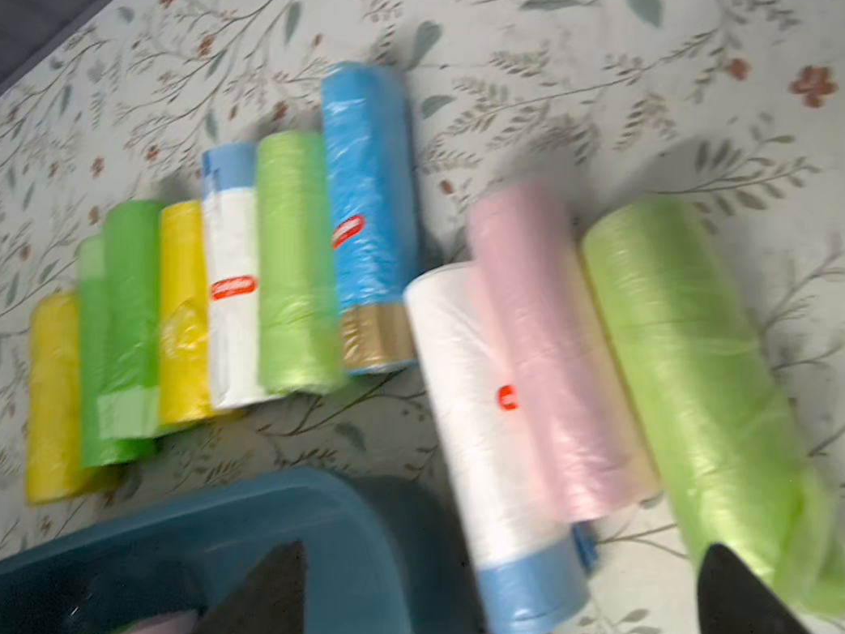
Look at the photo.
The pink roll located at <590, 448> width, in mm?
Roughly 39 mm
